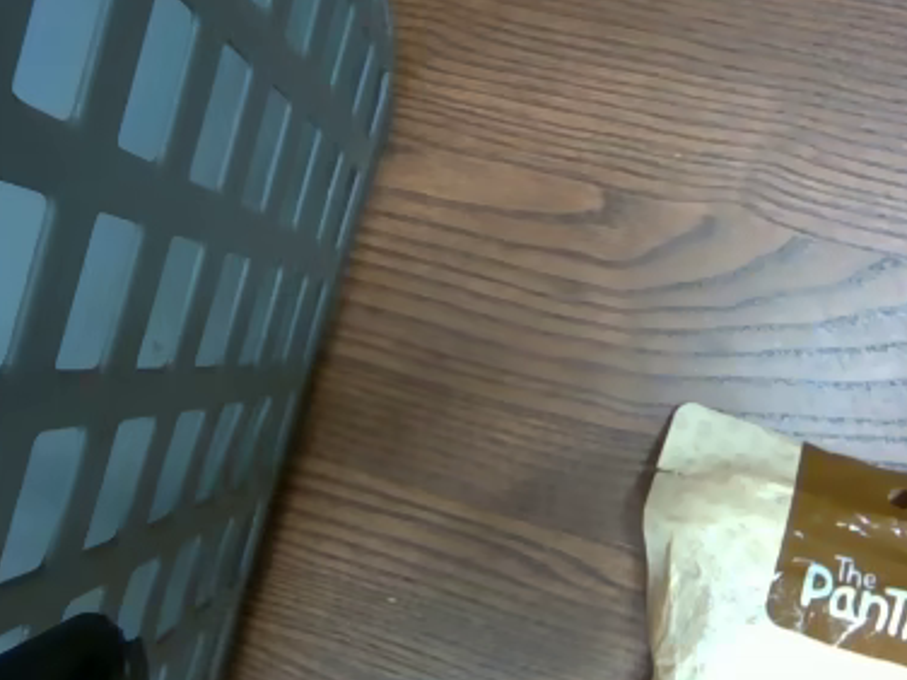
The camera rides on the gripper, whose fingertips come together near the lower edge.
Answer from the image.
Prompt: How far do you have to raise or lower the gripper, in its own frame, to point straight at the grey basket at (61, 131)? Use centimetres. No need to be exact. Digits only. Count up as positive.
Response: 6

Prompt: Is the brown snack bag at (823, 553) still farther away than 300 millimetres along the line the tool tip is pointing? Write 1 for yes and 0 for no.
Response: 0

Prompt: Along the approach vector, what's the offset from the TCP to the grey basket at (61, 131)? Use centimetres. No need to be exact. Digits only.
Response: 5

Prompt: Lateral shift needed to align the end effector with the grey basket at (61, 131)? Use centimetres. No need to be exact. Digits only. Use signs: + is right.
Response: -6

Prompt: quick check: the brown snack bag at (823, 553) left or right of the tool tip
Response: right

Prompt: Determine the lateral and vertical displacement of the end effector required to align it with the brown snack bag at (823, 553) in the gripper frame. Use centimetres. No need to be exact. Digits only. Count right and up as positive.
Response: (10, -8)

